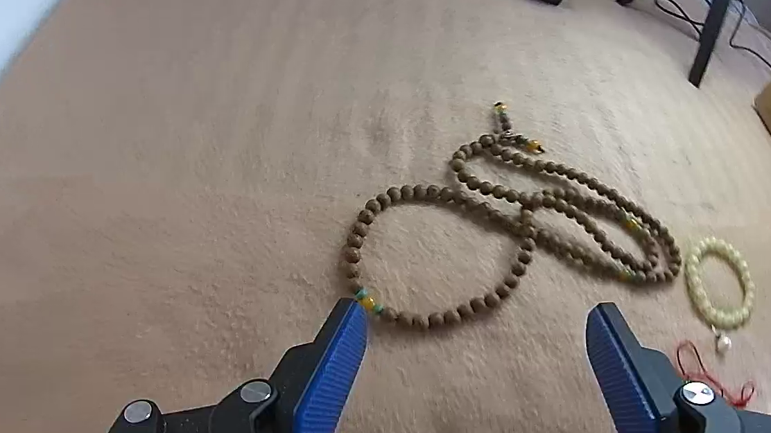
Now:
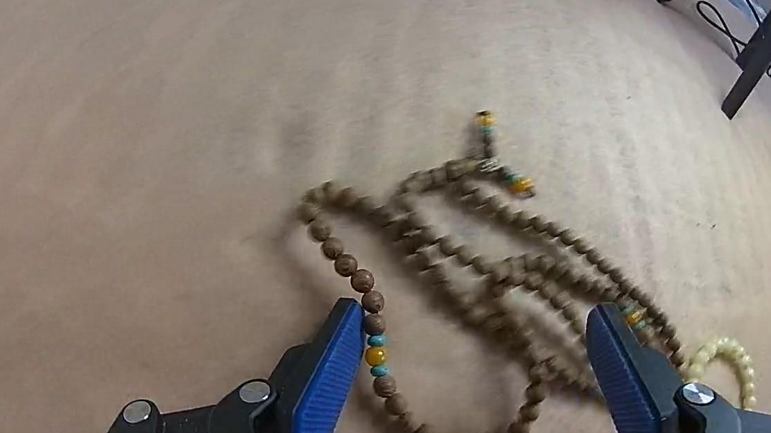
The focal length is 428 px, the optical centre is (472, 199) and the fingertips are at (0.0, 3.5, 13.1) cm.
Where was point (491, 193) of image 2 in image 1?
[514, 152]
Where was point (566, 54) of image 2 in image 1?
[550, 57]
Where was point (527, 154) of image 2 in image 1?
[534, 126]
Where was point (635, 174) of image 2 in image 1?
[616, 132]
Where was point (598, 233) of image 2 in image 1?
[594, 170]
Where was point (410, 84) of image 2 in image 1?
[445, 92]
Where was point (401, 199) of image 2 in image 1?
[456, 162]
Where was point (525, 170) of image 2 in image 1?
[534, 136]
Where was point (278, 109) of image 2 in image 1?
[360, 118]
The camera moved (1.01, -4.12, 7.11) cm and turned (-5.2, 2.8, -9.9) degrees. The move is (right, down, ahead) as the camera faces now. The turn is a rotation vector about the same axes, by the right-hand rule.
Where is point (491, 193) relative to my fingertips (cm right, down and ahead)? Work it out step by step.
Match in image 1: (514, 152)
Lens distortion: small
With the camera's turn undone = (514, 152) rotated by (5.2, -2.8, 9.9) degrees = (504, 119)
Shift in y = 119 − 193 = -74 px
Pixels from centre = 119 − 199 = -80 px
Depth = (focal length × move down − pixels from centre × move ahead) ÷ shift = (428 × (-4.12) − (-80) × 7.11) ÷ (-74) = (-1763.36 − (-568.8)) ÷ (-74) = -1194.56 ÷ (-74) = 16.1 cm
Right of the camera = (x − centre x) × depth ÷ focal length = (491 − 472) × 16.1 ÷ 428 = 0.7 cm
Down from the camera = (y − centre y) × depth ÷ focal length = (193 − 199) × 16.1 ÷ 428 = -0.2 cm
Offset = (right, down, depth) − fingertips = (0.7, -0.2, 16.1) − (0.0, 3.5, 13.1) = (0.7, -3.7, 3.0) cm
Would closing now pinch that exact spot? no
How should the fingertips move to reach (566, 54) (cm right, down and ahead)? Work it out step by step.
Match in image 1: (550, 57)
Lens distortion: small
With the camera's turn undone = (550, 57) rotated by (5.2, -2.8, 9.9) degrees = (558, 29)
Shift in y = 29 − 54 = -25 px
Pixels from centre = 29 − 199 = -170 px
Depth = (focal length × move down − pixels from centre × move ahead) ÷ shift = (428 × (-4.12) − (-170) × 7.11) ÷ (-25) = (-1763.36 − (-1208.7)) ÷ (-25) = -554.66 ÷ (-25) = 22.2 cm
Right of the camera ≈ 5.1 cm
Down from the camera ≈ -8.0 cm
Offset = (right, down, depth) − fingertips = (5.1, -8.0, 22.2) − (0.0, 3.5, 13.1) = (5.1, -11.5, 9.1) cm
Would closing now pinch that exact spot? no
